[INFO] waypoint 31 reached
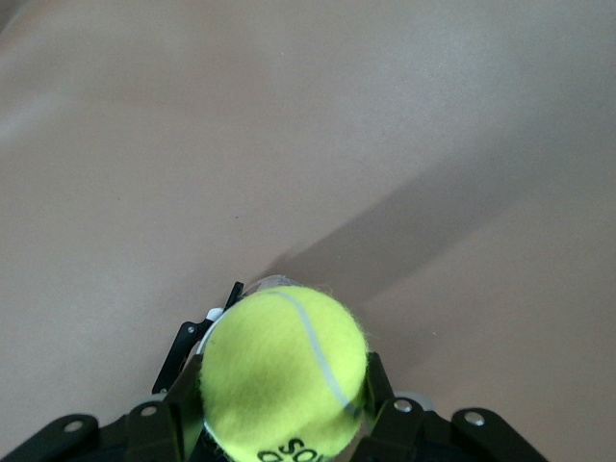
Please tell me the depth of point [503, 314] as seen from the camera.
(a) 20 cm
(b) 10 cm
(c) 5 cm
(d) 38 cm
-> (d) 38 cm
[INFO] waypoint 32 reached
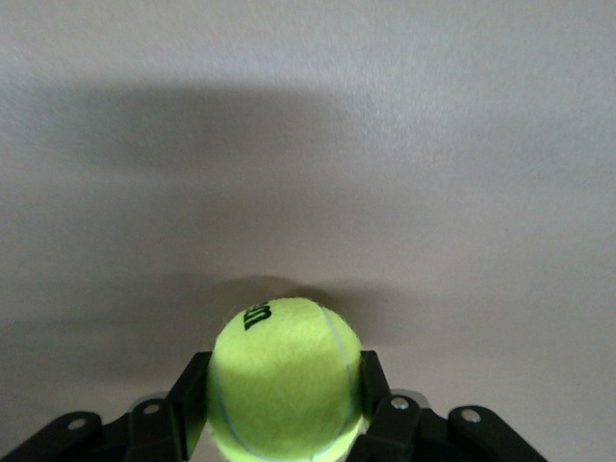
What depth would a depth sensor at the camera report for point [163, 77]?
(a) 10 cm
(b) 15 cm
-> (b) 15 cm
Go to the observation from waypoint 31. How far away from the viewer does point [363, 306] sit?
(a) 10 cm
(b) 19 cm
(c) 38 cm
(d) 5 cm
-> (c) 38 cm
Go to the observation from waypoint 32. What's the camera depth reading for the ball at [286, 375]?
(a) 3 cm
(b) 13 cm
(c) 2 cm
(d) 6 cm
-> (b) 13 cm
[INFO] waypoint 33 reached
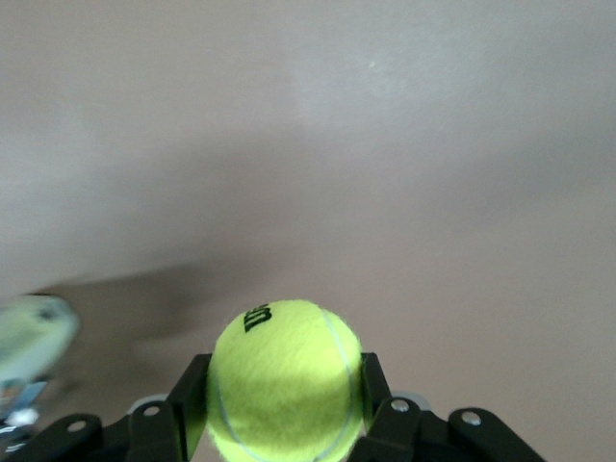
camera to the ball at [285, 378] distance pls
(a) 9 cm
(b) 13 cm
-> (b) 13 cm
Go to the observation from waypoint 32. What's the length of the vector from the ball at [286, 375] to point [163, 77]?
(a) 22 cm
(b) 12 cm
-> (b) 12 cm
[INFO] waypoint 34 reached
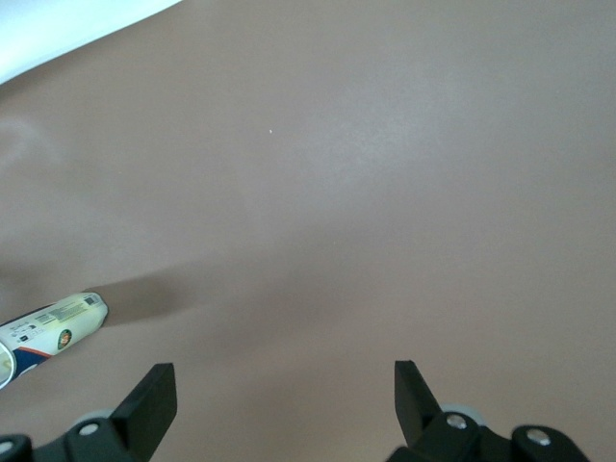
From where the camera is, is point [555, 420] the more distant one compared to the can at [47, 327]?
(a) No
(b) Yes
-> (b) Yes
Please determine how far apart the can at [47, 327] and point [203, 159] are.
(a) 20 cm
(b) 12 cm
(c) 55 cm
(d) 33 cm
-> (d) 33 cm
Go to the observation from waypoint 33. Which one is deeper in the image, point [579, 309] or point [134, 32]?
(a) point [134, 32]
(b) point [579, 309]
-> (b) point [579, 309]
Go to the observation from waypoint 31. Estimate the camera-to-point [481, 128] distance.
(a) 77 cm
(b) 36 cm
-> (b) 36 cm
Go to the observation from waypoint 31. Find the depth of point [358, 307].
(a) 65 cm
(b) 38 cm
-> (b) 38 cm
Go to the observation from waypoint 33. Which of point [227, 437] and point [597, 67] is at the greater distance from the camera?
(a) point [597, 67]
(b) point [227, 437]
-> (a) point [597, 67]
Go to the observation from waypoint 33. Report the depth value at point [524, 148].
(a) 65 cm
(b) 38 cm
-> (b) 38 cm
